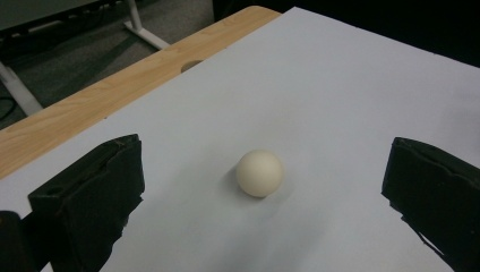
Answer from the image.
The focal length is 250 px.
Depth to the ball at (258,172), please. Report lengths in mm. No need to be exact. About 193 millimeters
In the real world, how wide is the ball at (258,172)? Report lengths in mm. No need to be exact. About 40 millimeters
